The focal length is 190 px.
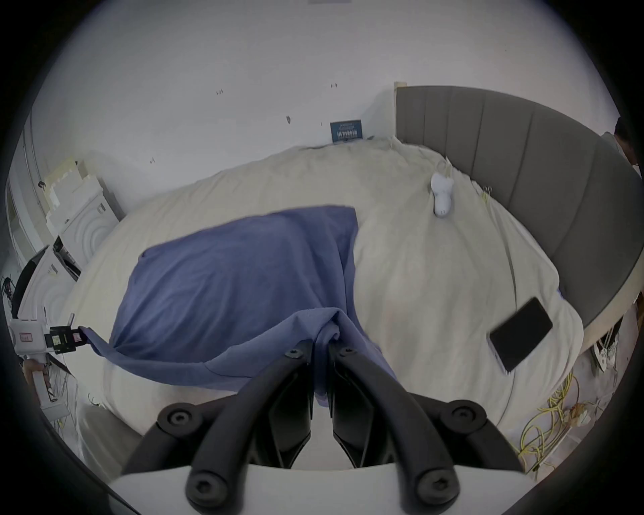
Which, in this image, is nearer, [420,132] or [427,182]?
[427,182]

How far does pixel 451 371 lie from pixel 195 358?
14.64 inches

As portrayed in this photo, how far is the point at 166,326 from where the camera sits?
0.27 metres

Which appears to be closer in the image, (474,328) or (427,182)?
(474,328)

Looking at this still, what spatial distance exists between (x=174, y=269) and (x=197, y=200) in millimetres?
423

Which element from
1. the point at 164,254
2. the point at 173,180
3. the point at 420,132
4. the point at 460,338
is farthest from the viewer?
the point at 173,180

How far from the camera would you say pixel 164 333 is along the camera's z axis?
0.26 meters

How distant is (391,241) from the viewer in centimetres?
33.0

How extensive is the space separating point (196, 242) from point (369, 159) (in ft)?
2.02

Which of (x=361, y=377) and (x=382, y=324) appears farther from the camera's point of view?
(x=382, y=324)

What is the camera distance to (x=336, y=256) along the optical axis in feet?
1.03

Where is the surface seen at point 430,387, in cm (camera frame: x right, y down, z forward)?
(13.1, 15.6, 17.1)

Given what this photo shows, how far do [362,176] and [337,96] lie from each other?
68.7 centimetres

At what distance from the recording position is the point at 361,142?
84.8 cm

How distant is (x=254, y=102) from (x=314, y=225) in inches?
37.18

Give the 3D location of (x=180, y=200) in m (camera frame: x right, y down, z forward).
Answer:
(-0.694, -0.280, 0.738)

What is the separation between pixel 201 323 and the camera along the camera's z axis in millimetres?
276

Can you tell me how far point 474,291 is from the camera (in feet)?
0.77

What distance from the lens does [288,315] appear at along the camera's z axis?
0.873 feet

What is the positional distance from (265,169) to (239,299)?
651mm

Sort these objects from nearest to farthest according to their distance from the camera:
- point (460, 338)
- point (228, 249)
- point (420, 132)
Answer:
point (460, 338) → point (228, 249) → point (420, 132)

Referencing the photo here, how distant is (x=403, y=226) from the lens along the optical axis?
350 millimetres

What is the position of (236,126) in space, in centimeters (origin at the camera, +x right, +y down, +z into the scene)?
(-48.8, -74.5, 84.6)
